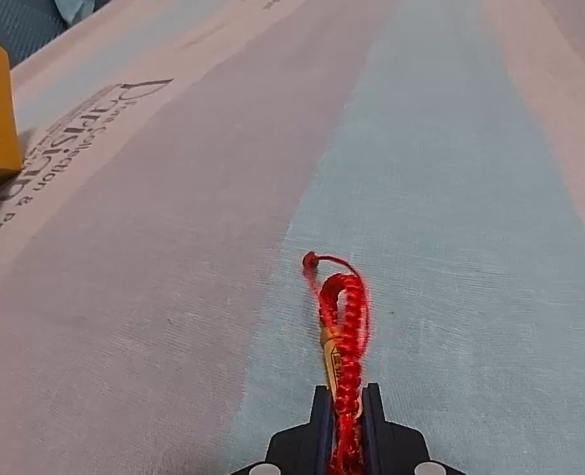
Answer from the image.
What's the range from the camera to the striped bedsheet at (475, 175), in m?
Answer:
0.198
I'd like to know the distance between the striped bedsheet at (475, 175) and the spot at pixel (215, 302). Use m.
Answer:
0.151
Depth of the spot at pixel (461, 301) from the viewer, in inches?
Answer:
5.4
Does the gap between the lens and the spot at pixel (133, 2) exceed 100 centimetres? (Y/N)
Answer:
N
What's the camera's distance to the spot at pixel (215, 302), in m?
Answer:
0.147
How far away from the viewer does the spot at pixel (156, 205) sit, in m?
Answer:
0.199
